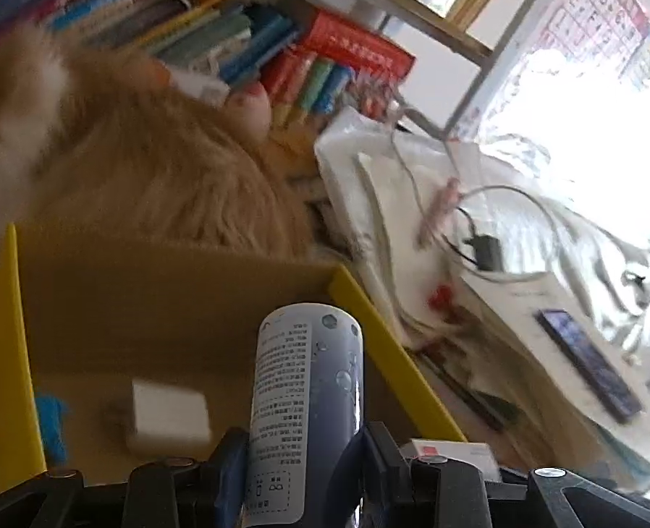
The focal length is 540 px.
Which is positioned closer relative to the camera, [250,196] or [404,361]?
[404,361]

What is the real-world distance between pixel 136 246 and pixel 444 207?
462mm

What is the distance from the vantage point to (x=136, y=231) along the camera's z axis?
37.2cm

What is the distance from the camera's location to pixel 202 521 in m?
0.09

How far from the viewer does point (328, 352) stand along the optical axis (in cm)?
14.1

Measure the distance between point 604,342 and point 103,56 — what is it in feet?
2.12

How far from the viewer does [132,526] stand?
71 millimetres

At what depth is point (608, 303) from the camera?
175.4 centimetres

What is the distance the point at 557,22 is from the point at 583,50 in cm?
18.4

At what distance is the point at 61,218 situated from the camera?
1.231ft

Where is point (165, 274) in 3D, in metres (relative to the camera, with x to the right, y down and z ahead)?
(-0.098, 0.006, 0.322)

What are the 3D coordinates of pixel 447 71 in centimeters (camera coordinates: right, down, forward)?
(22.5, -35.7, 93.7)

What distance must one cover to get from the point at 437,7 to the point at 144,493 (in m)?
0.74

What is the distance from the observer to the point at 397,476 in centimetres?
10.1

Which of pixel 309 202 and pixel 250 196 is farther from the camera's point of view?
pixel 309 202

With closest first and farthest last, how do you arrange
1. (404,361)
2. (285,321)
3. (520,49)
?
(285,321)
(404,361)
(520,49)

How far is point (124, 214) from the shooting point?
1.218 feet

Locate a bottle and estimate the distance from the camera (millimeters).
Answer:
(308, 423), 127 millimeters
